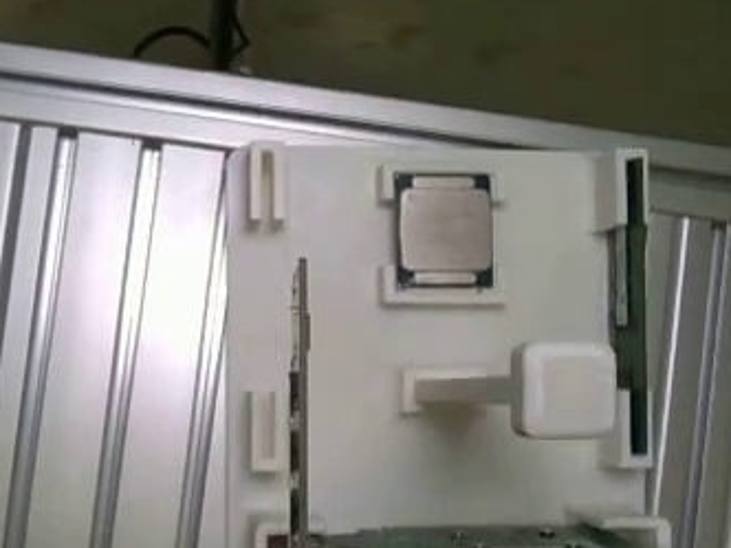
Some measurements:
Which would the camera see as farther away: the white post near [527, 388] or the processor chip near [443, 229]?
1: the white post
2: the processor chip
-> 2
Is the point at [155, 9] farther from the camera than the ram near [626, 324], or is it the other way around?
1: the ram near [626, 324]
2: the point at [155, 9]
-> 2
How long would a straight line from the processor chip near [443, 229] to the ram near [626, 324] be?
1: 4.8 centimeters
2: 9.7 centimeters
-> 2
